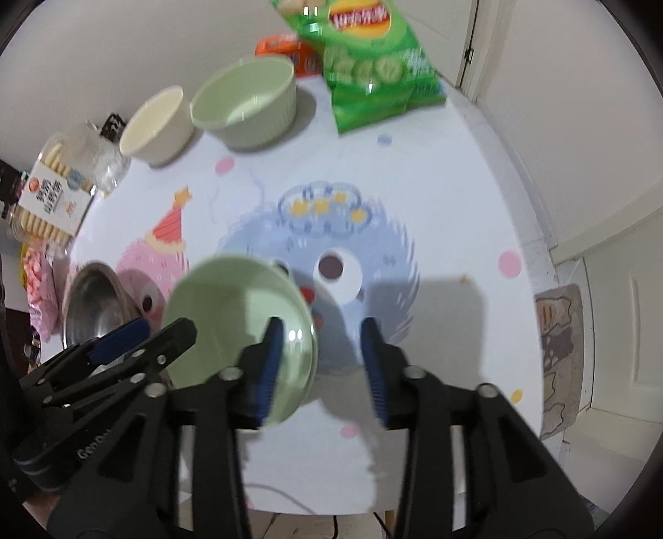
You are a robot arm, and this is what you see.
how far is the surface at (x=492, y=141) from the surface at (x=439, y=407) in real life
(Unit: centimetres) Reply in plain English. Straight line: 133.4 cm.
how far is the surface at (x=523, y=216) from the surface at (x=422, y=100) in real life
(Unit: centimetres) Reply in plain English. Straight line: 98.1 cm.
how far is the surface at (x=315, y=103) from the surface at (x=486, y=178) in real life
(Unit: centimetres) Reply in plain English. Straight line: 20.2 cm.
Tell me how far into the scene the surface at (x=422, y=100) sits, measured from the camera. (Unit: centimetres) Reply in plain English. It's about 21.3 cm away.
